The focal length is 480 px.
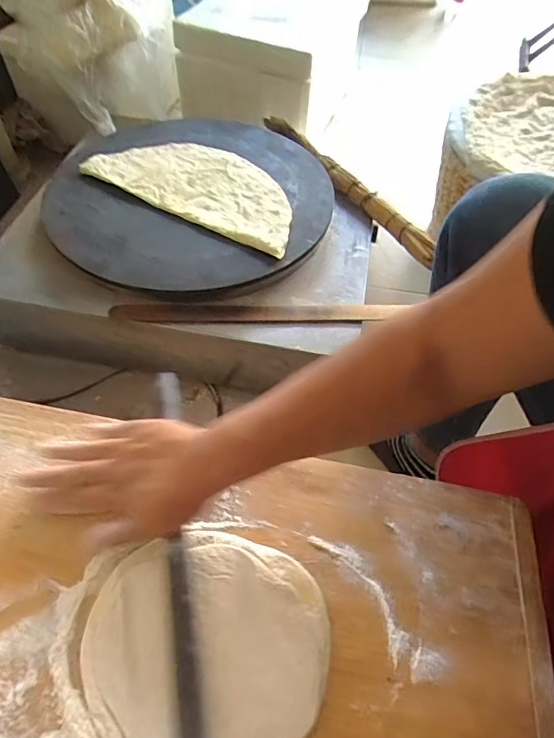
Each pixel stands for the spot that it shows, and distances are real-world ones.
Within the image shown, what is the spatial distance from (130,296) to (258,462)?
468 millimetres

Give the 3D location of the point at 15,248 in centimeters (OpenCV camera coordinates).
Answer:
(-45.0, -20.8, 83.1)

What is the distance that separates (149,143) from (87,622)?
91.4 centimetres

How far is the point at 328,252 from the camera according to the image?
86.4 cm

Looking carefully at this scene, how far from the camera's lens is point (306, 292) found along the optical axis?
80.0 cm

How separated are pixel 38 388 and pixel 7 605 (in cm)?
55.2

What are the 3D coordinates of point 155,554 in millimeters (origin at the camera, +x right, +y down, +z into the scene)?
(-99, 151, 394)

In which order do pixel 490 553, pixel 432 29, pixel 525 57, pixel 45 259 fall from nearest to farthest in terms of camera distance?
pixel 490 553, pixel 45 259, pixel 525 57, pixel 432 29

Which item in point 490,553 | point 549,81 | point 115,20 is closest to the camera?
point 490,553

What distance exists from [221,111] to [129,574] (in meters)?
1.33

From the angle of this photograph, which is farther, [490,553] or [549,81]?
[549,81]

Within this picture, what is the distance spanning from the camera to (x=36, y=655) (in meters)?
0.37

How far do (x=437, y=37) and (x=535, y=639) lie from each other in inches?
90.97

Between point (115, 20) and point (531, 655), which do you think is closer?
point (531, 655)

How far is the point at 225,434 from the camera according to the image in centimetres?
38.0

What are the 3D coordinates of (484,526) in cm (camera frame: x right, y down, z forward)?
(19.5, 14.8, 45.3)

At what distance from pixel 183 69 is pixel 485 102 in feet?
2.46

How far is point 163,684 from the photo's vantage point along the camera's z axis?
354 millimetres

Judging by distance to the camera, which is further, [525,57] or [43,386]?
[525,57]

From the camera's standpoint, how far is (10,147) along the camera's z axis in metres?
1.24

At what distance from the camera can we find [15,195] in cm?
123.0

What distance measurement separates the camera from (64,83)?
3.610 feet

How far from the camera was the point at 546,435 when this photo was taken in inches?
19.47
